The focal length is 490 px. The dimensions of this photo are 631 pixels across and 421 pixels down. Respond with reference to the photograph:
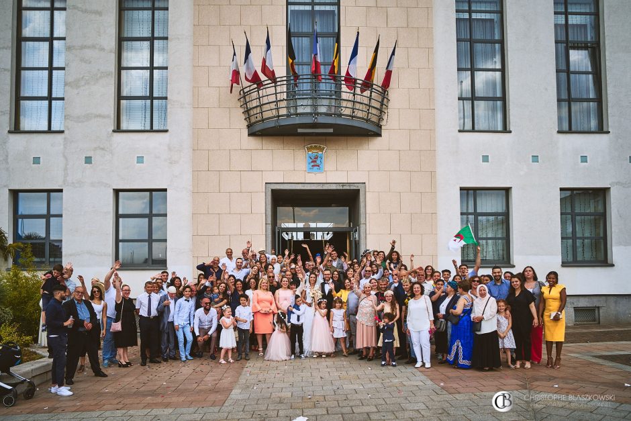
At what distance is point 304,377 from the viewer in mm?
8875

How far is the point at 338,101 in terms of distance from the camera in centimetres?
1545

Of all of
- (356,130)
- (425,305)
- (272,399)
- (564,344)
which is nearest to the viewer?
(272,399)

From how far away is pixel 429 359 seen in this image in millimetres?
9680

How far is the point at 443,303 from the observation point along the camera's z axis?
33.1 ft

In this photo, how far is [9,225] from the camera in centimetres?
1531

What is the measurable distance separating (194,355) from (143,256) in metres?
5.52

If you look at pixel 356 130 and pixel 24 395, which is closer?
pixel 24 395

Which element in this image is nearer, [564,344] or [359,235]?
[564,344]

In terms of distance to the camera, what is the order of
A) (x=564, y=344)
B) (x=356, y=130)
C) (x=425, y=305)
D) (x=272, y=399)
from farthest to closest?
1. (x=356, y=130)
2. (x=564, y=344)
3. (x=425, y=305)
4. (x=272, y=399)

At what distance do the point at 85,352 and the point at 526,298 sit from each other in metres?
8.52

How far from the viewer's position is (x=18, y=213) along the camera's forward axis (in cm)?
1564

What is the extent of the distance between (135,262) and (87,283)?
4.99 feet

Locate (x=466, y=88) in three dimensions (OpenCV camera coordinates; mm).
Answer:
(5029, -4055, 16422)

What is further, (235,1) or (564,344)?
(235,1)

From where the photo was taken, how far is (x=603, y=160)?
16.2m

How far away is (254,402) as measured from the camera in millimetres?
7285

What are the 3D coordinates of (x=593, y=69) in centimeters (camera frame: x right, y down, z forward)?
(944, -478, 1670)

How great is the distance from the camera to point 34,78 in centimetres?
1597

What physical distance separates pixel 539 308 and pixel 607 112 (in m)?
9.97

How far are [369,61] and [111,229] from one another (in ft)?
31.9

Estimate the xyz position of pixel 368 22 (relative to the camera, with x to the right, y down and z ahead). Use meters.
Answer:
(1.70, -6.08, 15.91)

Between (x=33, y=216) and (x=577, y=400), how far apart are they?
16.0 m
